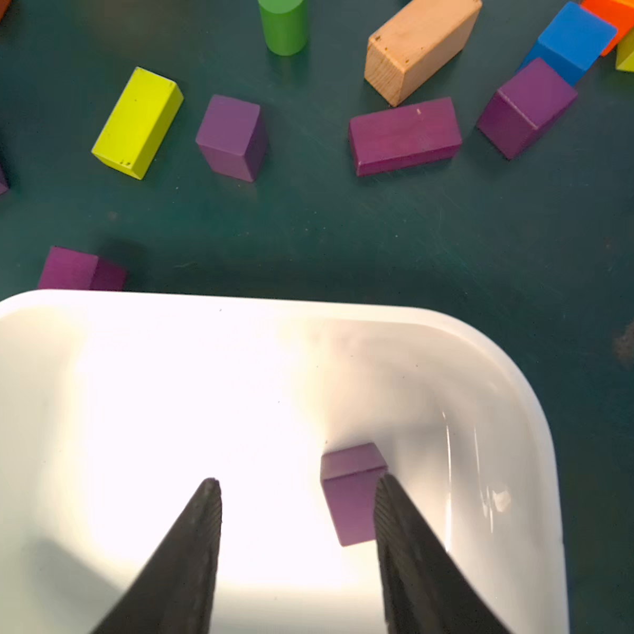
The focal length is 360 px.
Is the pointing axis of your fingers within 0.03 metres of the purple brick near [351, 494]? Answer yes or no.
no
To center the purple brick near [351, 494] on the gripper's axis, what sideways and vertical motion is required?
Right 26 millimetres, down 55 millimetres.
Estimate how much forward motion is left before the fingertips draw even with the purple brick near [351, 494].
Roughly 44 millimetres.
